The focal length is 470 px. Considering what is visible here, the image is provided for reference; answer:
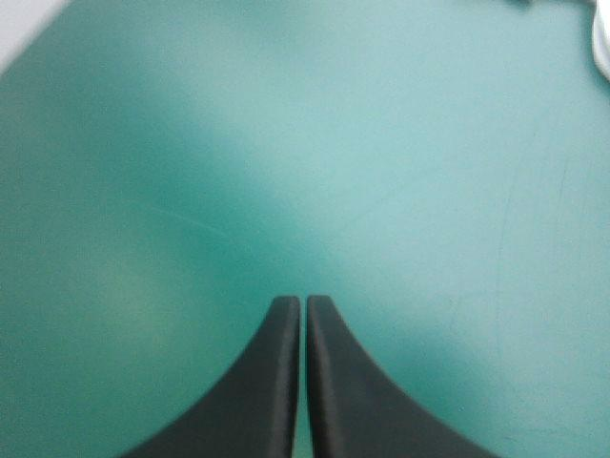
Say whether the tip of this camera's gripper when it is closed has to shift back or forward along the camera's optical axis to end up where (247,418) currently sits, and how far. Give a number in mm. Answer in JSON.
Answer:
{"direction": "back", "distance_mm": 53}

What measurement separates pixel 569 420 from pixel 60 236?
441mm

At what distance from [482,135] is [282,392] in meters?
0.322

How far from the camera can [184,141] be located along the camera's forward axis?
1.418 feet

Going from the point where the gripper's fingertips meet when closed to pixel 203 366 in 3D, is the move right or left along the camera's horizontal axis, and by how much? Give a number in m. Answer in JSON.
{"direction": "left", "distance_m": 0.081}

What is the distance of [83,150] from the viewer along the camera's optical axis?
466mm

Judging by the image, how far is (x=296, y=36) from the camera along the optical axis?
0.414 m

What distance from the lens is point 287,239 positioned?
385 mm

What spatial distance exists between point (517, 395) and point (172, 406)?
0.855ft

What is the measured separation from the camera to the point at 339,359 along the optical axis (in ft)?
0.281

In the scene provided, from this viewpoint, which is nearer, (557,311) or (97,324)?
(557,311)

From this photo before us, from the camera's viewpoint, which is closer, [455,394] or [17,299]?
[455,394]

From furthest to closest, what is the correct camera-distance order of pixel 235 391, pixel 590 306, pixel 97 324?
1. pixel 97 324
2. pixel 590 306
3. pixel 235 391

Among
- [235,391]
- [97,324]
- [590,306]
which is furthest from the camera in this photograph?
[97,324]

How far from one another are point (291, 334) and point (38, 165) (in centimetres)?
46.9

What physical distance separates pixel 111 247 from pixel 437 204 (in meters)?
0.291

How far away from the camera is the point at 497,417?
0.310 m

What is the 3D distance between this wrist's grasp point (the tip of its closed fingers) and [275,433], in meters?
0.057

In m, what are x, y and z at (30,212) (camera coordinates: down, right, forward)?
(0.007, -0.267, 0.472)

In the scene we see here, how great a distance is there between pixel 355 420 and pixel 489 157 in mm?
318

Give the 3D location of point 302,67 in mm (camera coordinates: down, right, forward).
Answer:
(-120, 1, 408)

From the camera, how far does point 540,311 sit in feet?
1.047

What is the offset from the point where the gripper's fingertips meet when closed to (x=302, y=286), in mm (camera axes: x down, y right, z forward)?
(33, 0, 254)

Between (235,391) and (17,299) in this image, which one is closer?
(235,391)

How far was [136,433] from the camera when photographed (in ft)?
1.282

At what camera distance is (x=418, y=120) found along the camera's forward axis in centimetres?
37.0

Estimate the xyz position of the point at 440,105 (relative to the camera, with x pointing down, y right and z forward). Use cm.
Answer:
(-7.8, 10.8, 36.7)
